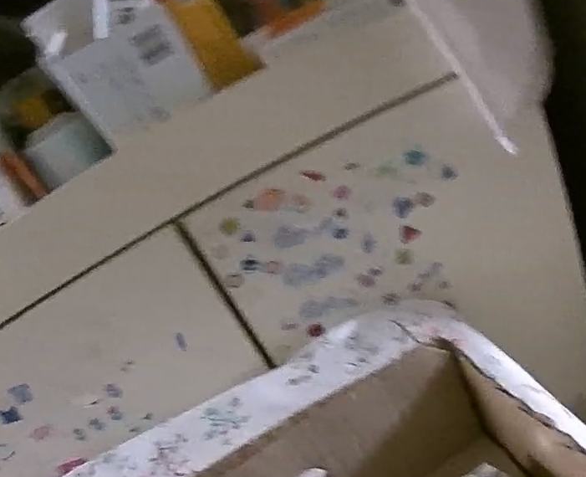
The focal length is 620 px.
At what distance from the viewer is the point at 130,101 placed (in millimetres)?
379

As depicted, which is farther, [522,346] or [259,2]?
[522,346]

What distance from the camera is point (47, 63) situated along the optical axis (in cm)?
35.3

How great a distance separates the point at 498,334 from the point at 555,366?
0.261ft

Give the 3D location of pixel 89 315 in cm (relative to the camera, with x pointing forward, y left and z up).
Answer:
(42.6, 14.4, -5.2)

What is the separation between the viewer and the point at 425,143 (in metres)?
0.419

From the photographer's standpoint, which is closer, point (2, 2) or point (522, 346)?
point (2, 2)

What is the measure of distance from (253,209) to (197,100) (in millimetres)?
82

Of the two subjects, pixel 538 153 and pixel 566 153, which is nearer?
pixel 538 153

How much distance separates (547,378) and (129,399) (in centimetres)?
36.4

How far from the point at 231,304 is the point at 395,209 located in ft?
0.442

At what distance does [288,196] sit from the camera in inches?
16.43

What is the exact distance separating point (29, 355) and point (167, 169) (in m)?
0.174

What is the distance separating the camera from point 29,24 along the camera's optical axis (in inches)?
13.50

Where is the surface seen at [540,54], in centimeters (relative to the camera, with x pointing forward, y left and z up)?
(40.8, -17.4, 13.6)

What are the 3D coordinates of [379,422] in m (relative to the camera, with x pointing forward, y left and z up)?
(0.297, -0.043, -0.089)

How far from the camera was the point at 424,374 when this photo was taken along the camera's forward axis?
297 millimetres

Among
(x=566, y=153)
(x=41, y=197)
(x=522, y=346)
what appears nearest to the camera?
(x=41, y=197)

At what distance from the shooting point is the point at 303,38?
39.3 centimetres

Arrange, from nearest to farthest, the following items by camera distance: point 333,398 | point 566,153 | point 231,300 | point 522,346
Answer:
point 333,398 → point 231,300 → point 522,346 → point 566,153

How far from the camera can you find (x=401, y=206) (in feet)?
1.420

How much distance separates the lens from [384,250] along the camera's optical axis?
44.4 centimetres

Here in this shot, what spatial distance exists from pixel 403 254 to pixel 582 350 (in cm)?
21.2
